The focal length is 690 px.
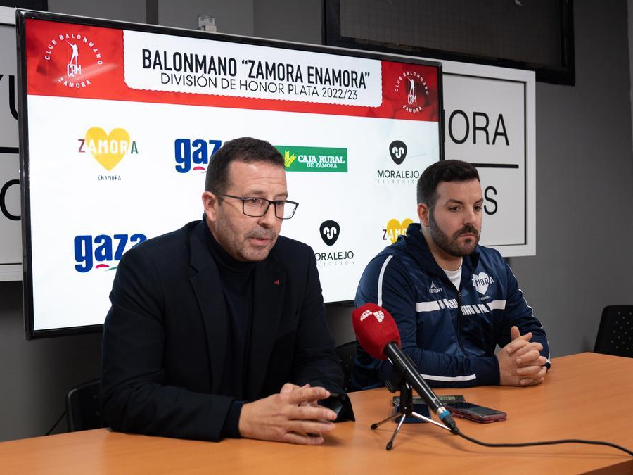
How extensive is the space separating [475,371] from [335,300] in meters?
1.09

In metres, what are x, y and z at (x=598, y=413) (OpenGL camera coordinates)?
(0.70, -0.44, -1.69)

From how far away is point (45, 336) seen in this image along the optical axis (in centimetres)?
242

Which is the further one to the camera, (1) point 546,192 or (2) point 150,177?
(1) point 546,192

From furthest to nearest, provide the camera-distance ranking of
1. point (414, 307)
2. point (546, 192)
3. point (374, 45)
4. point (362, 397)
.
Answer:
point (546, 192)
point (374, 45)
point (414, 307)
point (362, 397)

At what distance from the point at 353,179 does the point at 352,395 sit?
4.38 feet

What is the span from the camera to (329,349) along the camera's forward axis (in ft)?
6.57

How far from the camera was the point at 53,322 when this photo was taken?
2431mm

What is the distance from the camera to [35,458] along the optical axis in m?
1.44

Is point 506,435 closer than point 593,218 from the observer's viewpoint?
Yes

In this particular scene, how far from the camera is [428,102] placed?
334 centimetres

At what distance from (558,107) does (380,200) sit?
68.8 inches

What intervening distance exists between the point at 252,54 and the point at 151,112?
0.50m

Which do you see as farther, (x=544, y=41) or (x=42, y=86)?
(x=544, y=41)

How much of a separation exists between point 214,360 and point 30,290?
893 mm

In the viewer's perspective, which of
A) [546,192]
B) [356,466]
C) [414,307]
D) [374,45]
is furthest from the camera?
[546,192]

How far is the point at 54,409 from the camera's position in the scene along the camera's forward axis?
2742mm

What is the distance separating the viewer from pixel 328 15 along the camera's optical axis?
11.3ft

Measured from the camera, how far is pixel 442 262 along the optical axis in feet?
8.07

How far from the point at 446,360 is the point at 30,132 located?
5.17ft

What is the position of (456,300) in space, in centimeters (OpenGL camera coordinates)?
(49, -22, -240)

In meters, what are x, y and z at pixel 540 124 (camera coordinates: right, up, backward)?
(1.37, 0.69, -4.20)

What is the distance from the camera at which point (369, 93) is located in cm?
316
